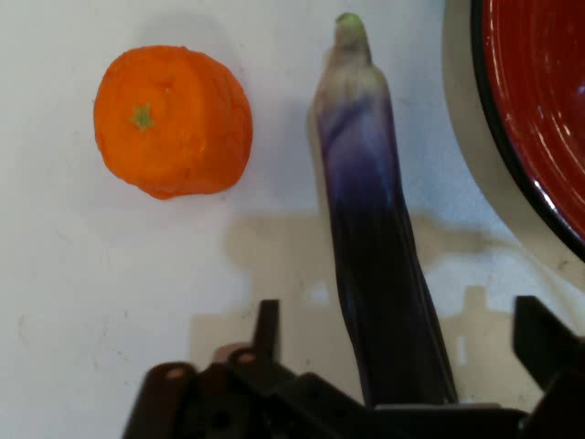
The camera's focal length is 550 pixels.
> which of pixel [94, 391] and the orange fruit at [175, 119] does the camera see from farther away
pixel [94, 391]
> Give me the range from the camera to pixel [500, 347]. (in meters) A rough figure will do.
0.24
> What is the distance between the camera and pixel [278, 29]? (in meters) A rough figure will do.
0.26
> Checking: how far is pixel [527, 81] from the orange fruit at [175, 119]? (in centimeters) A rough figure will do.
14
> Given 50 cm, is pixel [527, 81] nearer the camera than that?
Yes
